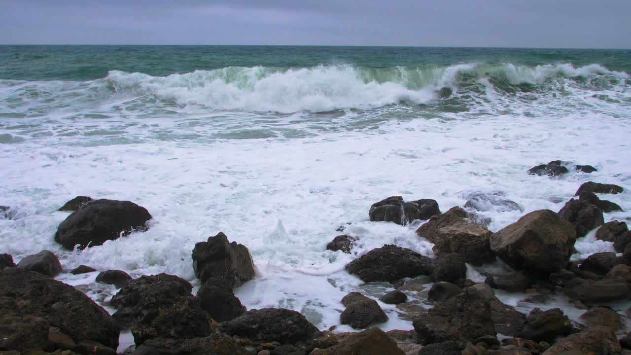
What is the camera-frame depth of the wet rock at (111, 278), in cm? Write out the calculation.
Edges: (99, 273), (129, 281)
True size parallel to the image plane: about 29.7 cm
Size in pixels = sqrt((129 - 99)^2 + (281 - 273)^2) = 31 px
Focal length: about 470 px
Depth = focal length * true size / size in pixels = 470 * 29.7 / 31 = 450.3 cm
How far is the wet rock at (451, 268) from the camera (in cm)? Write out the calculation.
Edges: (431, 269), (466, 269)
True size parallel to the image plane: about 33.4 cm
Size in pixels = 466 - 431 = 35 px
Depth = focal length * true size / size in pixels = 470 * 33.4 / 35 = 448.5 cm
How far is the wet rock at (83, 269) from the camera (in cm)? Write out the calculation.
Edges: (70, 272), (94, 268)
True size parallel to the image plane: about 25.1 cm
Size in pixels = sqrt((94 - 70)^2 + (272 - 268)^2) = 24 px
Depth = focal length * true size / size in pixels = 470 * 25.1 / 24 = 491.5 cm
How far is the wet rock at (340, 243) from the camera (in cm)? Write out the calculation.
Edges: (326, 244), (354, 244)
True size parallel to the image plane: about 30.2 cm
Size in pixels = 354 - 326 = 28 px
Depth = focal length * true size / size in pixels = 470 * 30.2 / 28 = 506.9 cm
